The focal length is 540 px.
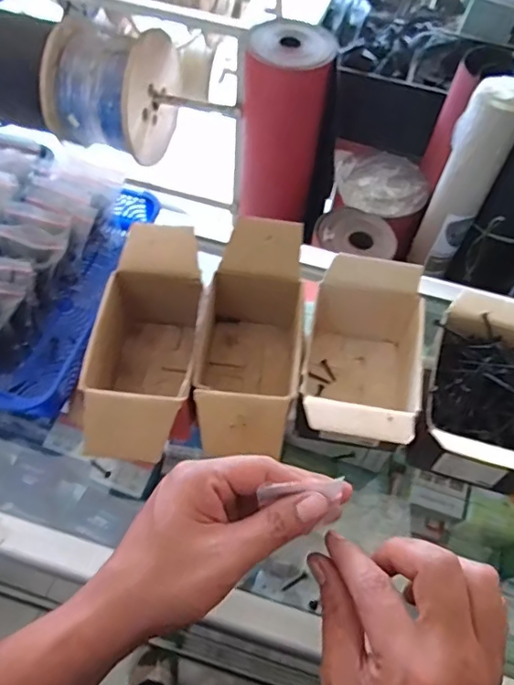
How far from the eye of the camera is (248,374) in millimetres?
512

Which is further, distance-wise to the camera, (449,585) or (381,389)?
(381,389)

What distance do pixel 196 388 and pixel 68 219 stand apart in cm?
21.9

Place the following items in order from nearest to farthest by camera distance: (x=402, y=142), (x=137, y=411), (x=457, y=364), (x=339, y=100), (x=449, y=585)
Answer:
(x=449, y=585), (x=137, y=411), (x=457, y=364), (x=339, y=100), (x=402, y=142)

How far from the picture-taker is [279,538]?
0.302 meters

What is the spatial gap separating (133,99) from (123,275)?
1.034m

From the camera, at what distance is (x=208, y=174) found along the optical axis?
2.103 meters

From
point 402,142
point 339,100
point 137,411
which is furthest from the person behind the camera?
point 402,142

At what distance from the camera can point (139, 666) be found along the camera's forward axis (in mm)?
1265

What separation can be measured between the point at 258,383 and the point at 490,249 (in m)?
1.148

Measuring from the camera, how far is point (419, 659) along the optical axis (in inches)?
10.00

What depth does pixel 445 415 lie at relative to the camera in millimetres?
431

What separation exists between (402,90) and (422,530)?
1338 mm

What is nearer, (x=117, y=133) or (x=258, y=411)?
(x=258, y=411)

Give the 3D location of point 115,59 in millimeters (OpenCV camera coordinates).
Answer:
(-351, -704, 1342)

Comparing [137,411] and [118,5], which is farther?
[118,5]

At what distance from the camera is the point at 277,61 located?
1.217 m

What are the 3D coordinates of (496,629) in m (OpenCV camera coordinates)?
(0.121, 0.146, 0.273)

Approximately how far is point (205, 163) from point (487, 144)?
1237 mm

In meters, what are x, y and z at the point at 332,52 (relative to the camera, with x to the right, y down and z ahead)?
(0.177, -0.680, 1.264)

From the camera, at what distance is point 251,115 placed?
1.327 meters

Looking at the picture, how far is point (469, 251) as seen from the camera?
1.448 m

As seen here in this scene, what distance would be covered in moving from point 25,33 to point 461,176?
121.9cm
